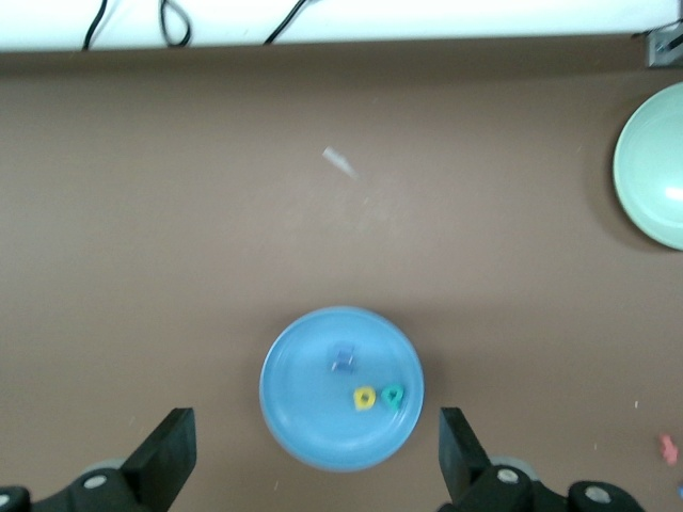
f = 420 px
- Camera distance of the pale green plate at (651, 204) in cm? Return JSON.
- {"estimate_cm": 49.6}
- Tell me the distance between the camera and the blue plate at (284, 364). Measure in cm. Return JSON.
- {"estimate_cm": 51.2}
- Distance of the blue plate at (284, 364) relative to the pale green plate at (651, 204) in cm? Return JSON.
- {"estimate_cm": 48.8}
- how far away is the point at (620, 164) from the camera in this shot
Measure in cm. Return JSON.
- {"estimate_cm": 49.3}
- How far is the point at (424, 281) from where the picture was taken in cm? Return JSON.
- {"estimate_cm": 51.6}
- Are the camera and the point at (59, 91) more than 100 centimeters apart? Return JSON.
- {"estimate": false}
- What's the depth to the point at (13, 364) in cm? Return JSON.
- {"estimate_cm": 53.9}
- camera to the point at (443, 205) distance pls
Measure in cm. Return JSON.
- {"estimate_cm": 51.3}
